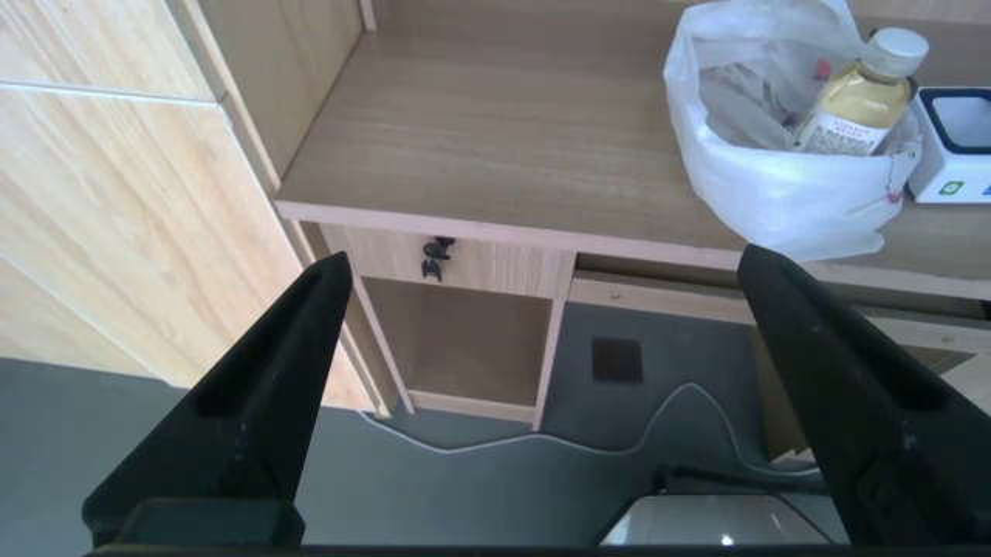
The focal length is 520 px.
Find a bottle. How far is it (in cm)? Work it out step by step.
Position in the image: (864, 95)
Edges: (832, 78), (899, 117)
Apparent size = √((899 - 832)² + (117 - 78)²) = 78 px
Physical size ≈ 6.0 cm
Depth = focal length · physical size / apparent size = 520 · 6.0 / 78 = 40.0 cm
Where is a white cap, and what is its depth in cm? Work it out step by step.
Position in the image: (895, 51)
Edges: (871, 37), (919, 65)
Apparent size = √((919 - 871)² + (65 - 37)²) = 56 px
Physical size ≈ 4.0 cm
Depth = focal length · physical size / apparent size = 520 · 4.0 / 56 = 37.1 cm
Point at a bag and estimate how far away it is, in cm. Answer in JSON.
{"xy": [807, 203], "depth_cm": 40.4}
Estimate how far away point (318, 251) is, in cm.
61.4
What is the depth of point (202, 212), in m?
0.565
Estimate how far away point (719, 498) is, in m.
0.881
